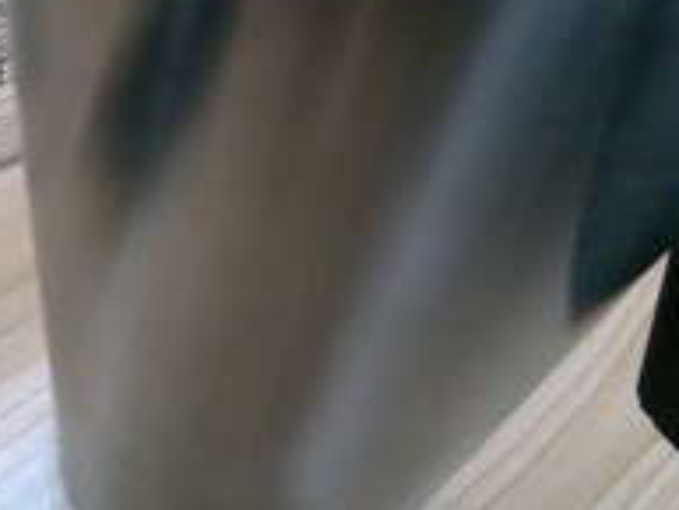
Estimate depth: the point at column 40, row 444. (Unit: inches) 6.9
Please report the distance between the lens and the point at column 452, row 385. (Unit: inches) 3.8
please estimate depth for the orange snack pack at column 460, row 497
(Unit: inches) Orange snack pack not visible.
